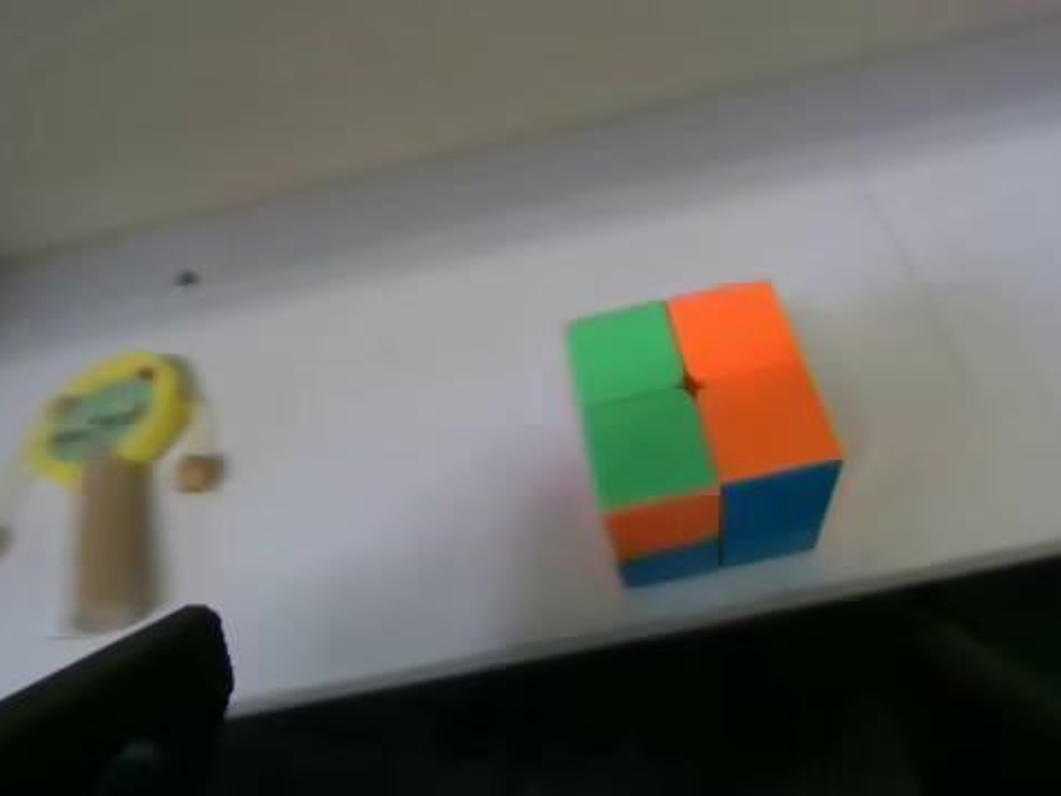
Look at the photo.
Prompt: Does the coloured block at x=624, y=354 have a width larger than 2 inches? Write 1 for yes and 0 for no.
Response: 0

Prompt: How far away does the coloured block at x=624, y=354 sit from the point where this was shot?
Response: ~0.170 meters

